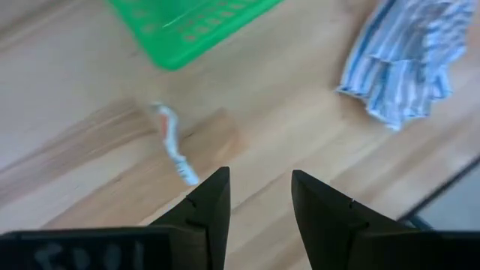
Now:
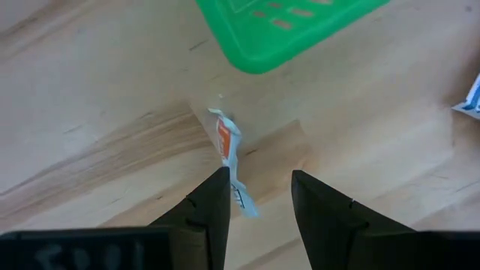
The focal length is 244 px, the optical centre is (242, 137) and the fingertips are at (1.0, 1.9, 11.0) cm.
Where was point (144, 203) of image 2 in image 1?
[104, 187]
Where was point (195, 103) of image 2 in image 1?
[139, 98]
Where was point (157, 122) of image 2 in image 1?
[109, 116]
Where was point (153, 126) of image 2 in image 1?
[106, 119]
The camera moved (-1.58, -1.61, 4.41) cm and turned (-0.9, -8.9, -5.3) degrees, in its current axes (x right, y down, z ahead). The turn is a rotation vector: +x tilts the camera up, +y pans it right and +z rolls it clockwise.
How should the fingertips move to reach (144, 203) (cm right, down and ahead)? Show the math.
Same point in image 1: (104, 187)
Lens distortion: small
Corrected for the turn = (104, 187) rotated by (0.9, 8.9, 5.3) degrees = (147, 169)
Shift in y = 169 - 203 = -34 px
Pixels from centre = 169 - 137 = 32 px
Depth = (focal length * move down - pixels from centre * move ahead) / shift = (244 * (-1.61) - 32 * 4.41) / (-34) = (-392.84 - 141.12) / (-34) = -533.96 / (-34) = 15.7 cm
Right of the camera = (x - centre x) * depth / focal length = (144 - 242) * 15.7 / 244 = -6.3 cm
Down from the camera = (y - centre y) * depth / focal length = (203 - 137) * 15.7 / 244 = 4.2 cm
From the fingertips = (right, down, depth) - fingertips = (-6.3, 4.2, 15.7) - (1.0, 1.9, 11.0) = (-7.3, 2.3, 4.7) cm
If I closed now, would that point be between the fingertips? no
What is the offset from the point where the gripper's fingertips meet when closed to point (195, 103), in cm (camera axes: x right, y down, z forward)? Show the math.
Same point in image 1: (139, 98)
Lens distortion: small
Corrected for the turn = (139, 98) rotated by (0.9, 8.9, 5.3) degrees = (185, 89)
Shift in y = 89 - 103 = -14 px
Pixels from centre = 89 - 137 = -48 px
Depth = (focal length * move down - pixels from centre * move ahead) / shift = (244 * (-1.61) - (-48) * 4.41) / (-14) = (-392.84 - (-211.68)) / (-14) = -181.16 / (-14) = 12.9 cm
Right of the camera = (x - centre x) * depth / focal length = (195 - 242) * 12.9 / 244 = -2.5 cm
Down from the camera = (y - centre y) * depth / focal length = (103 - 137) * 12.9 / 244 = -1.8 cm
From the fingertips = (right, down, depth) - fingertips = (-2.5, -1.8, 12.9) - (1.0, 1.9, 11.0) = (-3.5, -3.7, 1.9) cm
If I closed now, would that point be between the fingertips? no
